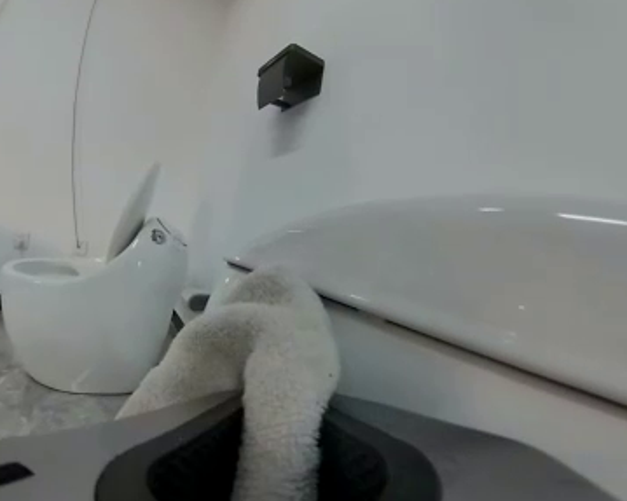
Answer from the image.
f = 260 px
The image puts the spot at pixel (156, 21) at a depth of 1.33 metres.
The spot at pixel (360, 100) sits 0.58 metres from the camera.
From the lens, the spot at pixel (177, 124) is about 1.55 metres away.
